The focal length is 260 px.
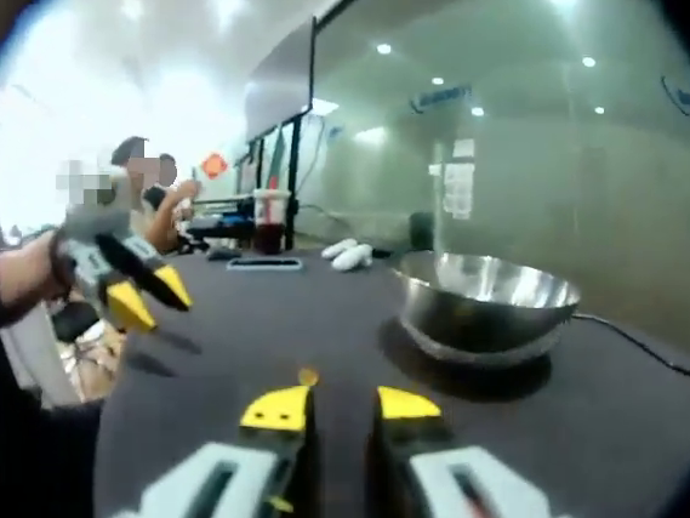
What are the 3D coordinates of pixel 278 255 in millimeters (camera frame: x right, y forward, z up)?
(-188, 706, 11)

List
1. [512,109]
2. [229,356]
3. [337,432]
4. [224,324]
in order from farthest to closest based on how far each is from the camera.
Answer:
1. [512,109]
2. [224,324]
3. [229,356]
4. [337,432]

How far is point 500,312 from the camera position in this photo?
0.134 metres

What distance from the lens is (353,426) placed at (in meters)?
0.141

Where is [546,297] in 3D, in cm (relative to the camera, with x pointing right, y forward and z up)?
(21.5, 20.7, -3.8)

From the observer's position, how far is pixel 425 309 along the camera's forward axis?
6.79 inches

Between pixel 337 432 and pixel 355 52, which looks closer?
pixel 337 432

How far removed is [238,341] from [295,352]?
0.202 feet

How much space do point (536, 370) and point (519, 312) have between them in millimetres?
140

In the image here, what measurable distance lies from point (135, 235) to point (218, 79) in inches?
133.84

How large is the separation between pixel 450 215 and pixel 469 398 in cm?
59.9

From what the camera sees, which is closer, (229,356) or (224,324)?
(229,356)

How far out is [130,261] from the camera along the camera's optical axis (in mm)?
181

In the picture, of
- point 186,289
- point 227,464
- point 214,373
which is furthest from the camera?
point 186,289

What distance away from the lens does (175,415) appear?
0.119m

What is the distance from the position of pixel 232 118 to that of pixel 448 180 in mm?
3686

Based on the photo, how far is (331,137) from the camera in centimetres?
118.6

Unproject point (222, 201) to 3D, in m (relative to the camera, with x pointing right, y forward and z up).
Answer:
(-0.416, 0.785, 0.199)

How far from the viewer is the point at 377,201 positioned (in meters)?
0.951

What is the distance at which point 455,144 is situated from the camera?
626mm

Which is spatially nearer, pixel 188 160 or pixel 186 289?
pixel 186 289

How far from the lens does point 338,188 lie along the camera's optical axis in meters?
1.176

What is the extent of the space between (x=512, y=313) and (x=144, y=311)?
250 mm
